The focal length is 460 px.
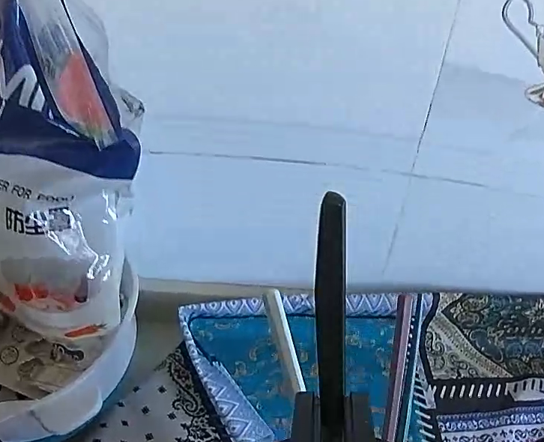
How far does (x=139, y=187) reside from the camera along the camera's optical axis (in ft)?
1.20

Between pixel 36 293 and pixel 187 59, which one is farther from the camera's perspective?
pixel 187 59

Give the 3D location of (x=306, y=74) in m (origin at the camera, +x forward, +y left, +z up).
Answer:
(0.312, -0.021, 0.103)

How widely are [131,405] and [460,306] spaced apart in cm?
31.1

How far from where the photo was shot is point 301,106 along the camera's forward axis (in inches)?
12.83

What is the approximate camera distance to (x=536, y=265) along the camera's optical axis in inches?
15.69

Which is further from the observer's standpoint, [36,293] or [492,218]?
[492,218]

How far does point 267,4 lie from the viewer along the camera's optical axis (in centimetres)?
28.4

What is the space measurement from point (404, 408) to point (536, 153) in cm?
25.0

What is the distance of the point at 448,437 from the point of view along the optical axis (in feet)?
1.13

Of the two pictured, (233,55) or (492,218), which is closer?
(233,55)

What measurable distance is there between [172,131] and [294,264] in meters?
0.16

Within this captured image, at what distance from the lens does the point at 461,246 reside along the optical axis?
0.39 metres

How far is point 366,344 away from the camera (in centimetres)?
42.5

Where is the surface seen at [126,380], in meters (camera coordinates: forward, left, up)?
(0.362, 0.127, -0.131)

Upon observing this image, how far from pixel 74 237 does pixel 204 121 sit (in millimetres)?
129

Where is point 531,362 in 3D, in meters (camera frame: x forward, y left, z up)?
(0.415, -0.274, -0.144)

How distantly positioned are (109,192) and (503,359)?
40.2cm

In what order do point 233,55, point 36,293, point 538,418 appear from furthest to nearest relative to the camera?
point 538,418 > point 233,55 > point 36,293

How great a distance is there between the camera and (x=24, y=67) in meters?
0.20

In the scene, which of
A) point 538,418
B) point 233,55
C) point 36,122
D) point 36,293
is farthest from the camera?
point 538,418

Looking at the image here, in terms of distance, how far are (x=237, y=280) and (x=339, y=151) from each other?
15.3 centimetres

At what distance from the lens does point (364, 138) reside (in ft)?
1.11
